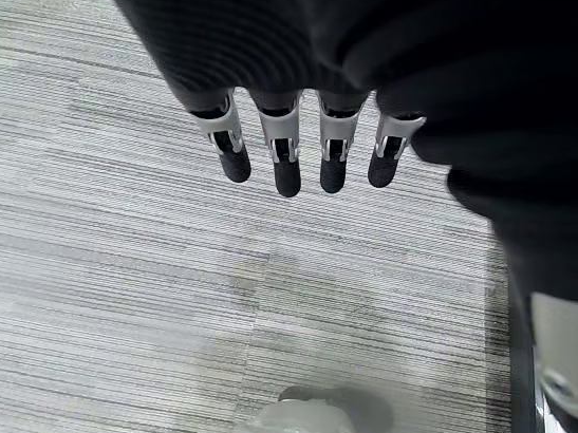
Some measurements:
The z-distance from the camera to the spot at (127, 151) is 56 cm.
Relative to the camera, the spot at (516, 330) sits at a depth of 46 cm.
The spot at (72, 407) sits 44 cm from the camera.
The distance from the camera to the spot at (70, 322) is 47 cm.
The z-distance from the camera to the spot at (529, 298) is 7 cm.
